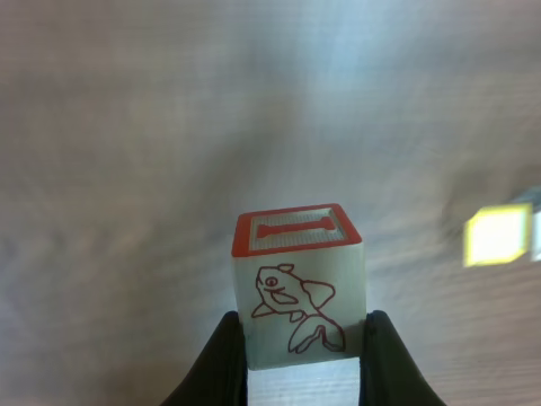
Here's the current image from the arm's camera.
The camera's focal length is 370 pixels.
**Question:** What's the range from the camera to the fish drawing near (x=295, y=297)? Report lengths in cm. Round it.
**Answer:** 8 cm.

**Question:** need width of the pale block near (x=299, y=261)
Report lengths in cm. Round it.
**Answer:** 3 cm.

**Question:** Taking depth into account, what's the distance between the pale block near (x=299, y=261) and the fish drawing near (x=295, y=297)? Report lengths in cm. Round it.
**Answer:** 1 cm.

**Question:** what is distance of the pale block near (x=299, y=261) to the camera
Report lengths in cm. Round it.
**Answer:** 8 cm.

